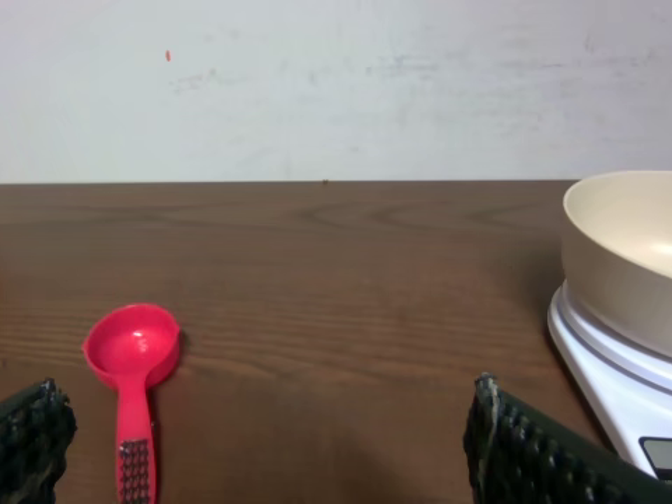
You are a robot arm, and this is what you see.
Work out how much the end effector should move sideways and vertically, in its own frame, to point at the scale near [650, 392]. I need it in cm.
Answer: right: 22.2, then down: 11.8
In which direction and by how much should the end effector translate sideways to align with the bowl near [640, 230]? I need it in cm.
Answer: right: 28.3
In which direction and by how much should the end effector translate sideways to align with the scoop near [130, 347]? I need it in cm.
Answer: left: 10.6
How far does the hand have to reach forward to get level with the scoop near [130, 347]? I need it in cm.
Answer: 20.4
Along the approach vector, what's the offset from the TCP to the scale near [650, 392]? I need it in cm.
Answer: 13.1
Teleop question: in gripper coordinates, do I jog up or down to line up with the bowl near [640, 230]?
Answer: down
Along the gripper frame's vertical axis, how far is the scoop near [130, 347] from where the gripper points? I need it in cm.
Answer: down: 14.2
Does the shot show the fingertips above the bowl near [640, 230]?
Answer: no
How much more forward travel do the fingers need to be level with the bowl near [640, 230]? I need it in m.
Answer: 0.248
